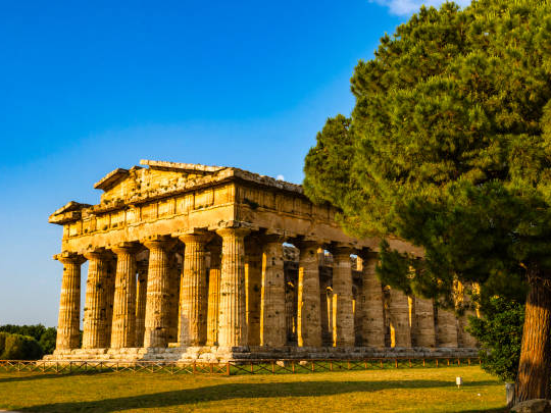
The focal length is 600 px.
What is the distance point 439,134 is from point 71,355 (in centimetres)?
2647

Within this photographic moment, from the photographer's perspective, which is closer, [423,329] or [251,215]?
[251,215]

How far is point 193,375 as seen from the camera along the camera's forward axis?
74.0ft

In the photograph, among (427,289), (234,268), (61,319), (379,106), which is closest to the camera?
(427,289)

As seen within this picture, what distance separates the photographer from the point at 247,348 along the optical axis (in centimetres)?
2598

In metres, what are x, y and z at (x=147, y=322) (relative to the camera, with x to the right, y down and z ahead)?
(-6.33, 5.75, 29.61)

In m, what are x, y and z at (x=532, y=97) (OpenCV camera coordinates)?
(6.00, -2.55, 13.84)

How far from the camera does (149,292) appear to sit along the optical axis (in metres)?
30.1

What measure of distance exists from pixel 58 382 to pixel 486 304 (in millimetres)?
15420

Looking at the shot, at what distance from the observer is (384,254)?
607 inches

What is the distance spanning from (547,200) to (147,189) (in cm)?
2416

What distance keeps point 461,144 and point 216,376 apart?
42.0 ft

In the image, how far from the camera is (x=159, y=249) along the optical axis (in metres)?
30.7

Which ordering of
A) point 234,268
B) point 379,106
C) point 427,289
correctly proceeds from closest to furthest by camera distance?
point 427,289 → point 379,106 → point 234,268

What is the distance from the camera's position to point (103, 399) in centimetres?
1621

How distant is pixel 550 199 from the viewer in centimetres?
1244

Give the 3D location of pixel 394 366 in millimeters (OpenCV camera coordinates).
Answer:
(5743, 7740, 28718)

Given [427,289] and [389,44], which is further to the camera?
[389,44]

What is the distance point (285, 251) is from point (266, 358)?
53.1 feet

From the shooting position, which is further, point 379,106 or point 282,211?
point 282,211

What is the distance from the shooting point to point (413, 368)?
28220 millimetres

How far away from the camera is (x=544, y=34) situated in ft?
43.3

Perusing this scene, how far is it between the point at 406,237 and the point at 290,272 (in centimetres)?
2861
